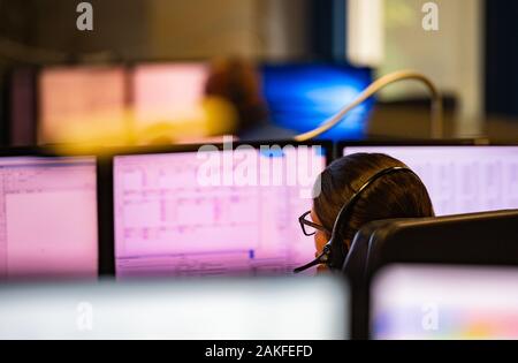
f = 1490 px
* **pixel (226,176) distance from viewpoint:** 2.91 meters
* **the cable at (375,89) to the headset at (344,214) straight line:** 0.64 meters
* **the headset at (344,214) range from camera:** 2.59 meters
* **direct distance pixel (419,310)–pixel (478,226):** 0.18 meters
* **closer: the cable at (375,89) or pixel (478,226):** pixel (478,226)
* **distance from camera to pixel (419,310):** 2.49 meters
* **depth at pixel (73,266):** 2.85 meters
